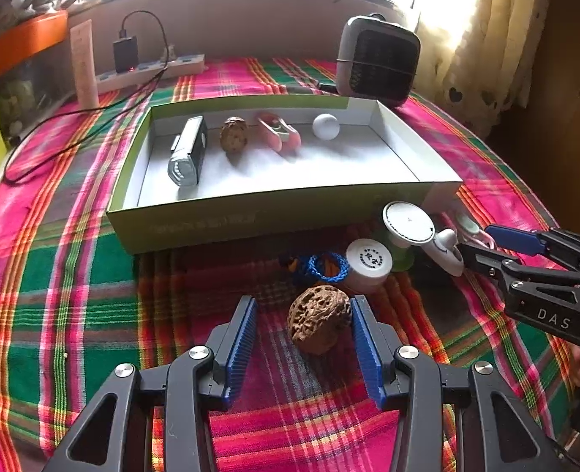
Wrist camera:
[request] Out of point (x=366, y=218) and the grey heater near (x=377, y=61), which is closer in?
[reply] point (x=366, y=218)
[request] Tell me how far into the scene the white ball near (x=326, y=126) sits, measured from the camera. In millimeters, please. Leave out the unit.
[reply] 229
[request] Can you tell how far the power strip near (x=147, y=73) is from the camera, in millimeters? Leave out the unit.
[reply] 341
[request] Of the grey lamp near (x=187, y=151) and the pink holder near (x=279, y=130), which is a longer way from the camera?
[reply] pink holder
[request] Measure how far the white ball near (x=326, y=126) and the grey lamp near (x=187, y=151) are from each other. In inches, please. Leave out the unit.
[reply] 5.2
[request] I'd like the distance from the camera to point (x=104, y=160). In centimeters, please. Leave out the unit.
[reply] 19.8
